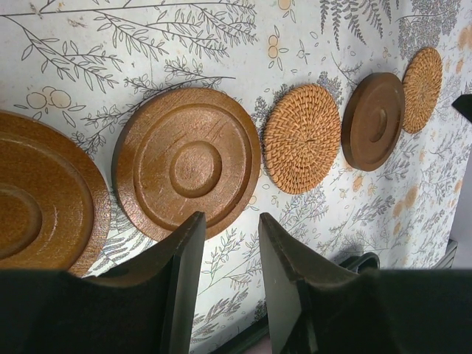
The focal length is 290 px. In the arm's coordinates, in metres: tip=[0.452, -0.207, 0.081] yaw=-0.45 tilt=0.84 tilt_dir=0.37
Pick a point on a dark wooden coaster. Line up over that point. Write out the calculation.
Dark wooden coaster: at (374, 113)
Spot straight below the gripper: (178, 187)
Offset right in the image ≈ 0.234 m
Offset up in the image ≈ 0.041 m
Image right, in the arm's axes = (cos(yaw), sin(yaw)) = (cos(-0.45), sin(-0.45)) = (0.900, -0.435)
Image up, in the arm's axes = (-sin(yaw), cos(yaw)) = (0.435, 0.900)
Move = offset right · image right + offset up · image up = 0.234 · (0.900, -0.435) + 0.041 · (0.435, 0.900) = (0.228, -0.065) m
Target = tip + move = (0.452, -0.207) + (0.228, -0.065) = (0.680, -0.272) m
Distance to move = √(0.228² + (-0.065)²) = 0.237 m
Lined up to begin with (within 0.02 m)? 0.237 ≥ 0.02, so no
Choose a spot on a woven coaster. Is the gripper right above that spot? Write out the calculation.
Woven coaster: at (302, 134)
Spot straight below the gripper: (178, 187)
Offset right in the image ≈ 0.120 m
Offset up in the image ≈ 0.026 m
Image right, in the arm's axes = (cos(yaw), sin(yaw)) = (cos(-0.45), sin(-0.45)) = (0.900, -0.435)
Image up, in the arm's axes = (-sin(yaw), cos(yaw)) = (0.435, 0.900)
Move = offset right · image right + offset up · image up = 0.120 · (0.900, -0.435) + 0.026 · (0.435, 0.900) = (0.119, -0.029) m
Target = tip + move = (0.452, -0.207) + (0.119, -0.029) = (0.571, -0.236) m
Distance to move = √(0.119² + (-0.029)²) = 0.122 m
Lined up (within 0.02 m)? 0.122 ≥ 0.02, so no
